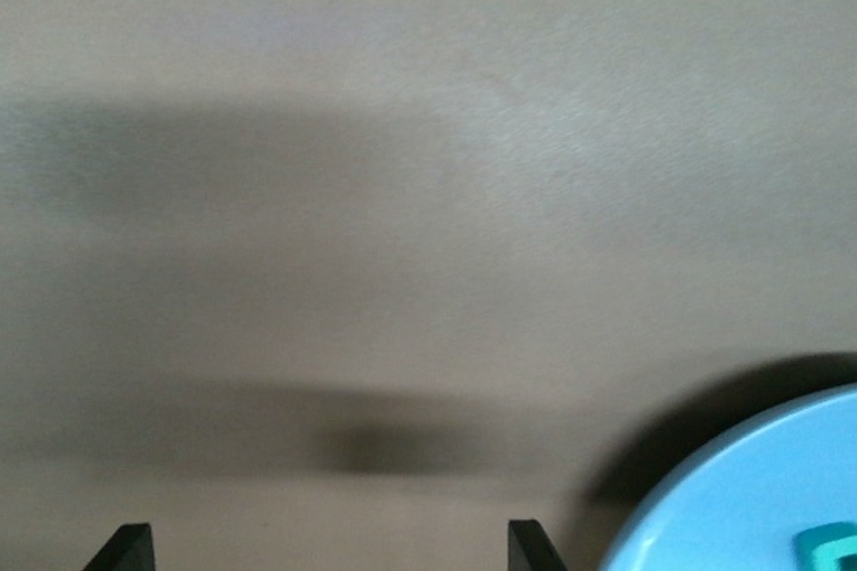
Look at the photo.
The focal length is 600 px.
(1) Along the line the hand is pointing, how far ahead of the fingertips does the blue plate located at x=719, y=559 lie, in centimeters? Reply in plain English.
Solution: Depth-wise, along the approach, the blue plate located at x=719, y=559 lies in front of the fingers by 4.4 centimeters.
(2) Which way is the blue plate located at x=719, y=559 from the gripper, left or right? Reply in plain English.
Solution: Measured against the claw, the blue plate located at x=719, y=559 lies right.
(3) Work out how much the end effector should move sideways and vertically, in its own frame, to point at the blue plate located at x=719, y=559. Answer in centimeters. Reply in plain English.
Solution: In the gripper's own frame, pointing the fingers straight at the blue plate located at x=719, y=559 calls for a shift of 13.5 centimeters to the right and 3.4 centimeters down.
